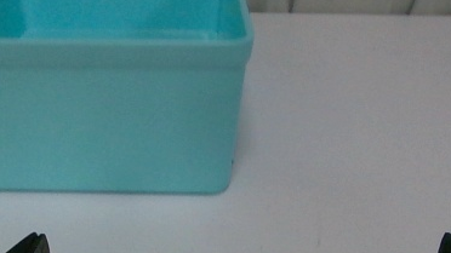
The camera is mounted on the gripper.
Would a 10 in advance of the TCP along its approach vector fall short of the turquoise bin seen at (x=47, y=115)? no
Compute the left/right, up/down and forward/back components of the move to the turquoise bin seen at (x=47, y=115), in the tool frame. Go 9.4 cm to the left, 6.3 cm down and 17.5 cm forward.
